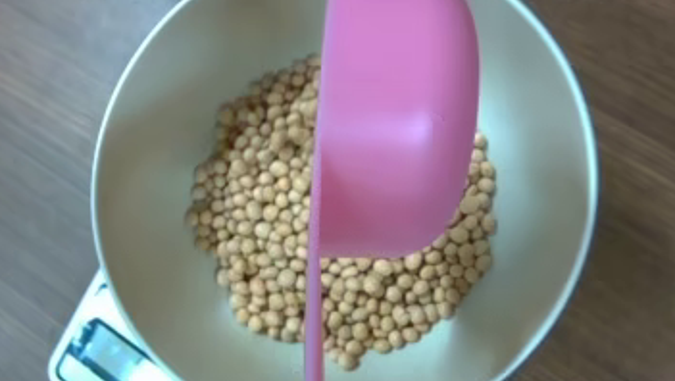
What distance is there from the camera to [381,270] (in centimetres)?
24.6

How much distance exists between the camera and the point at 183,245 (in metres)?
0.256

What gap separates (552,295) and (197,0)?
158mm

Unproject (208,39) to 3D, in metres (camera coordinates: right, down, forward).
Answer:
(-0.050, -0.058, 0.242)

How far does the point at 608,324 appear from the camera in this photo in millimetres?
277

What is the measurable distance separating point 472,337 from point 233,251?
0.332 ft

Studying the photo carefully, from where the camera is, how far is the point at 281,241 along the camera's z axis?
0.819 feet

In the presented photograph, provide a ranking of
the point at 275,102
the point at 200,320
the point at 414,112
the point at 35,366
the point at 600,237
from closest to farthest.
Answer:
the point at 414,112 → the point at 200,320 → the point at 275,102 → the point at 600,237 → the point at 35,366

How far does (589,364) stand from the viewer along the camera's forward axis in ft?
0.904

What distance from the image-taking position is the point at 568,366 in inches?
10.89

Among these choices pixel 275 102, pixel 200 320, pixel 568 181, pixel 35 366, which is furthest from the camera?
pixel 35 366

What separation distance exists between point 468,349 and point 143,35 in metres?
0.244

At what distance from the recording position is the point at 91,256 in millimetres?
324

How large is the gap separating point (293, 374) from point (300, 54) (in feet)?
0.436

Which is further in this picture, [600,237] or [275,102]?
[600,237]

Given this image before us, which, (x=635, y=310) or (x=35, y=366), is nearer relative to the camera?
(x=635, y=310)

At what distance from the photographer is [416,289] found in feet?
0.806

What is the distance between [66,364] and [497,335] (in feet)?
0.693

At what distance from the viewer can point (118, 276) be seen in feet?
0.704

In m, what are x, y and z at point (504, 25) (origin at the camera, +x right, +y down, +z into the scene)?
(0.055, -0.054, 0.213)

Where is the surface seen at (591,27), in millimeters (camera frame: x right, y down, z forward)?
(120, -77, 304)

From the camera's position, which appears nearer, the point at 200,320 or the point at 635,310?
the point at 200,320
